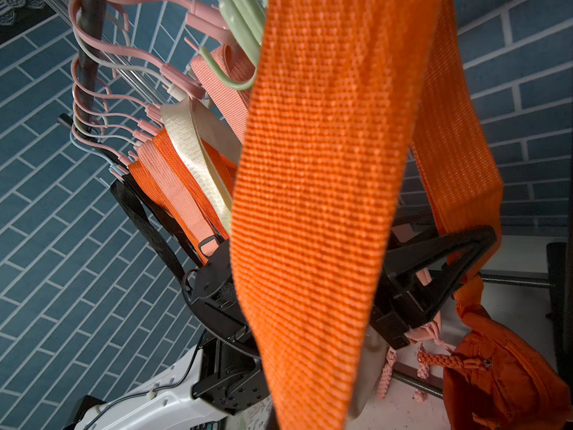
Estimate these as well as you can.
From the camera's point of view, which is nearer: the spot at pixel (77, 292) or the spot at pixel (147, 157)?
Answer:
The spot at pixel (147, 157) sits closer.
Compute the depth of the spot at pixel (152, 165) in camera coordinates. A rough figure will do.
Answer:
It's 34 centimetres away.
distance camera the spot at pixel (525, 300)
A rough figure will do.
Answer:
Estimated at 35 centimetres.
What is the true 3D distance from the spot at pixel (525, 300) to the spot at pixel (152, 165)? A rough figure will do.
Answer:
I get 58 centimetres.
